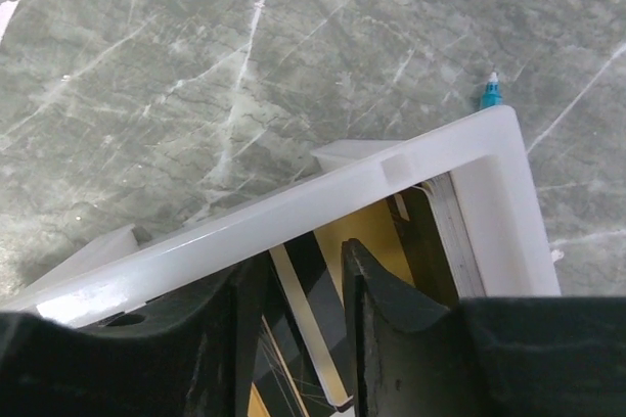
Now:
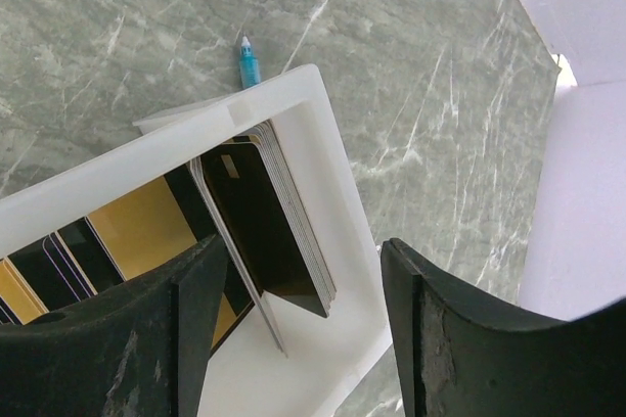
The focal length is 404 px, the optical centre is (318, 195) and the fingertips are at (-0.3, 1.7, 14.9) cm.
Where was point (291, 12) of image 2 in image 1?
[588, 48]
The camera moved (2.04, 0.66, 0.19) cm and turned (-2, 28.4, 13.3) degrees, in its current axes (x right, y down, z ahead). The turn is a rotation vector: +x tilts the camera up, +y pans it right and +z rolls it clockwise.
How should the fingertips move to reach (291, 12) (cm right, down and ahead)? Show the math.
In image 1: (588, 48)
Lens distortion: small, but there's too little parallax to triangulate reliably
Estimated depth ≈ 22.2 cm
Right of the camera = (x - centre x) · depth / focal length = (291 - 318) · 22.2 / 404 = -1.5 cm
Down from the camera = (y - centre y) · depth / focal length = (12 - 195) · 22.2 / 404 = -10.1 cm
From the fingertips = (right, down, depth) - fingertips = (-1.5, -10.1, 22.2) - (-0.3, 1.7, 14.9) = (-1.2, -11.8, 7.3) cm
Would closing now pinch that exact spot? no
